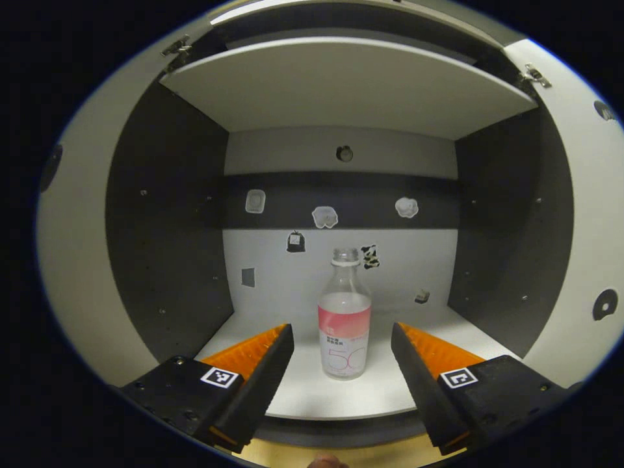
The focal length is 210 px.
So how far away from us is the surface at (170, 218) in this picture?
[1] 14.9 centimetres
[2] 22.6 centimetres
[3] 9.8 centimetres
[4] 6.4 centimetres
[2]

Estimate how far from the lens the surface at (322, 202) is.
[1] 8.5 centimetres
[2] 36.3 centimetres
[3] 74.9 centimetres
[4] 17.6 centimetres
[2]

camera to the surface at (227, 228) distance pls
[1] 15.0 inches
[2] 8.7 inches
[1]

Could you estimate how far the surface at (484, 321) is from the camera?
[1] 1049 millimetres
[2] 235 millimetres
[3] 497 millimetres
[2]

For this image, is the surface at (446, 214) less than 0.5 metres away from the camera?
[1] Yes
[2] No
[1]

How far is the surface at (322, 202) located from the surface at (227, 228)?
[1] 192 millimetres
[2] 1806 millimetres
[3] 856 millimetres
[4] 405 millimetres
[1]

